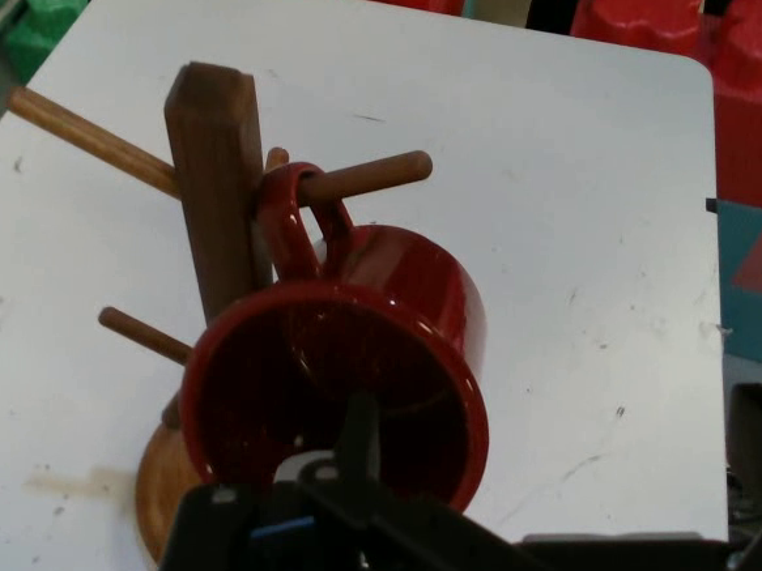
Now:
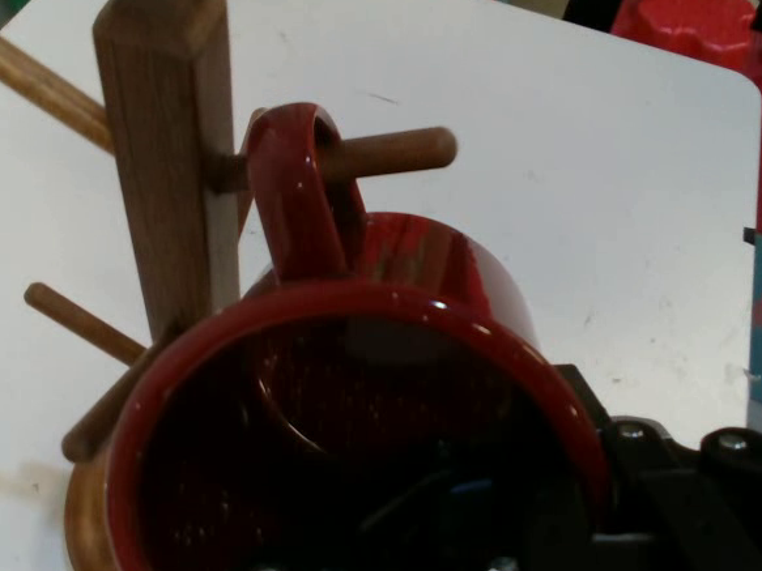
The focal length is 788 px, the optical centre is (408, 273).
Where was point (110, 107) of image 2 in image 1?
[178, 166]
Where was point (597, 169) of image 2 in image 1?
[568, 160]
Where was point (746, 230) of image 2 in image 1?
[708, 201]
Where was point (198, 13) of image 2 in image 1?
[236, 92]
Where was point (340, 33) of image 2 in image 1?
[323, 63]
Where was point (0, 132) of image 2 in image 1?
[32, 187]
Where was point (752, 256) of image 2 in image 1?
[715, 224]
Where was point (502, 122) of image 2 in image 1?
[478, 127]
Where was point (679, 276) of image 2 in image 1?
[650, 248]
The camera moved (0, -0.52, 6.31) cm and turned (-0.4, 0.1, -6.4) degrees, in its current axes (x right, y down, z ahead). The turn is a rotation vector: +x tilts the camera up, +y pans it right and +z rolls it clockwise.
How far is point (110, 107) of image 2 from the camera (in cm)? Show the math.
Match in image 1: (178, 166)
Lens distortion: small
With the camera's turn undone = (178, 166) rotated by (0.4, -0.1, 6.4) degrees = (190, 135)
Disparity in x = 190 - 110 = 80 px
Pixels from centre = 190 - 408 = -218 px
Depth = (focal length * move right - pixels from centre * move ahead) / disparity = (788 * 0 - (-218) * 6.31) / 80 = (0 - (-1375.58)) / 80 = 1375.58 / 80 = 17.2 cm
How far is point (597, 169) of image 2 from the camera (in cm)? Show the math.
Match in image 1: (568, 160)
Lens distortion: small
With the camera's turn undone = (568, 160) rotated by (0.4, -0.1, 6.4) degrees = (579, 173)
Disparity in x = 579 - 597 = -18 px
Pixels from centre = 579 - 408 = 171 px
Depth = (focal length * move right - pixels from centre * move ahead) / disparity = (788 * 0 - 171 * 6.31) / (-18) = (0 - 1079.01) / (-18) = -1079.01 / (-18) = 59.9 cm
